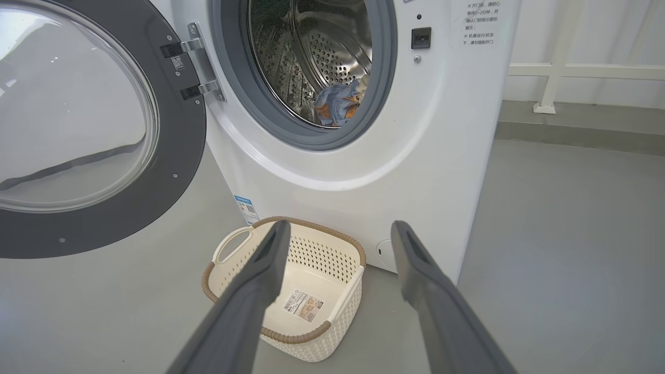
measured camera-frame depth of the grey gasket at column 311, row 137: 45.2cm
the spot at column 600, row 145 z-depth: 80.5cm
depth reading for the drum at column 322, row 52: 66.3cm
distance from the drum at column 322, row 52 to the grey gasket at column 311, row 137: 33.7cm
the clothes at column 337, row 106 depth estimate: 52.9cm
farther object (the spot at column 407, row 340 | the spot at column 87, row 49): the spot at column 407, row 340
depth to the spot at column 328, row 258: 55.5cm
